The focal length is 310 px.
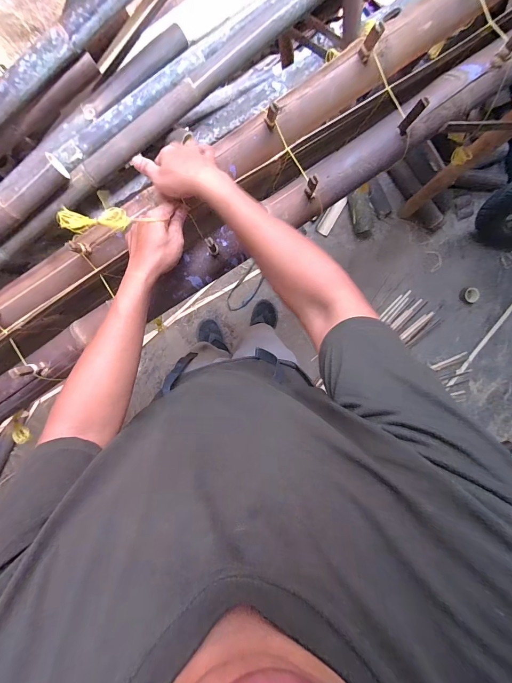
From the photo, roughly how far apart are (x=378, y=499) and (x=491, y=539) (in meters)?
0.060

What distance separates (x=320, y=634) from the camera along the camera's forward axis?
0.162 metres

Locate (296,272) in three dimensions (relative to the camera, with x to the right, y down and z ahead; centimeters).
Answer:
(4.9, -8.3, 37.1)

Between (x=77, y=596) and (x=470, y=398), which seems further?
(x=470, y=398)

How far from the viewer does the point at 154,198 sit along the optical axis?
50.9 cm

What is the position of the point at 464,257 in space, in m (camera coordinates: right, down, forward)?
(0.985, -0.397, 1.444)

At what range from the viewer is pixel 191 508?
0.232 meters

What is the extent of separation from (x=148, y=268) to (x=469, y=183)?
4.949ft

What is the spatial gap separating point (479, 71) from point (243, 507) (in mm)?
727

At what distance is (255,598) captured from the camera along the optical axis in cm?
17.5

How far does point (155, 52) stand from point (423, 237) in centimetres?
128.9

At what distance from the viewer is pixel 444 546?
0.587 ft

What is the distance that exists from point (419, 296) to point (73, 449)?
62.78 inches

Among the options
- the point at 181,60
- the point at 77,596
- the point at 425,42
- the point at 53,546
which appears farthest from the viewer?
the point at 181,60

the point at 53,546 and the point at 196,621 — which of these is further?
the point at 53,546

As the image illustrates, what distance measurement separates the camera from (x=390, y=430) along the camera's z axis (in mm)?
235

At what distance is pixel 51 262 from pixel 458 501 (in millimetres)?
626

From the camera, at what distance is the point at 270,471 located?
256 mm

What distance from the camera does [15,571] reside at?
0.201 meters

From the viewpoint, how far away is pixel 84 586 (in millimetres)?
193

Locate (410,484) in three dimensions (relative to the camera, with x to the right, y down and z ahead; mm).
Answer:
(101, 94, 200)

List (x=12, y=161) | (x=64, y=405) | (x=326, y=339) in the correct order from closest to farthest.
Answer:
(x=326, y=339) < (x=64, y=405) < (x=12, y=161)

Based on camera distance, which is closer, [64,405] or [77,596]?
[77,596]
